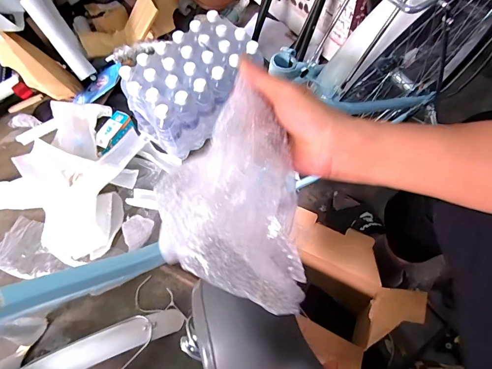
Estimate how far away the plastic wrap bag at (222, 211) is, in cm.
31.7
